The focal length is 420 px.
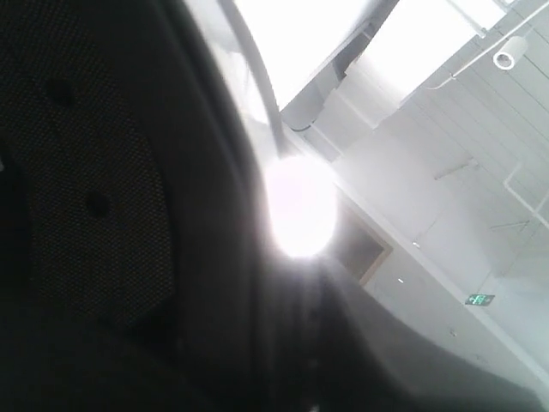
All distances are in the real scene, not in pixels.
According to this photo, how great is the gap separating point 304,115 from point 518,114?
2.24 metres

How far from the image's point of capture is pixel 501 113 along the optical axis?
413.2cm

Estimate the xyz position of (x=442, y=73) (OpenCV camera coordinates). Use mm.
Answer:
(1580, -1059, 3978)

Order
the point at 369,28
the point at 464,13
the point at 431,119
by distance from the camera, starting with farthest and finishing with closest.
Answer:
the point at 431,119, the point at 369,28, the point at 464,13

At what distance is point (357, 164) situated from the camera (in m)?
5.29

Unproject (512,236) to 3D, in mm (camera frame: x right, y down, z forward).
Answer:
(2891, 601, 5149)

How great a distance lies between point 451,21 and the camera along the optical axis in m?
2.65

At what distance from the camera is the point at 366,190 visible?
5.22 meters

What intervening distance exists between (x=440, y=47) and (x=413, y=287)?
137.95 inches

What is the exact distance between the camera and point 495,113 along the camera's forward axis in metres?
4.18

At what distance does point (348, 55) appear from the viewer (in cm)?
390.0

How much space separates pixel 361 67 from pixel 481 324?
10.846 feet

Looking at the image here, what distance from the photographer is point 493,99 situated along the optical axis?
407.6 cm

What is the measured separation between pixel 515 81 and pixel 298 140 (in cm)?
243.7

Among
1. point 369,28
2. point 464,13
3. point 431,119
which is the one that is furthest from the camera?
point 431,119

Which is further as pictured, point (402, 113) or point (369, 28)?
point (402, 113)

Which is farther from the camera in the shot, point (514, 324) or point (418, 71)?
point (514, 324)

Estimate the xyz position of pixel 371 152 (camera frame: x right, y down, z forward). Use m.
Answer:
(1.247, -0.434, 5.336)

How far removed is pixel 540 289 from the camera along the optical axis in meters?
5.02

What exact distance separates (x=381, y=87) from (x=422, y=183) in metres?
2.02

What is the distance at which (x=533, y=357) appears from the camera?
4835mm

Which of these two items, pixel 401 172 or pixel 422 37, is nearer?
pixel 422 37

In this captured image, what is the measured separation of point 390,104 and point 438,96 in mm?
1132
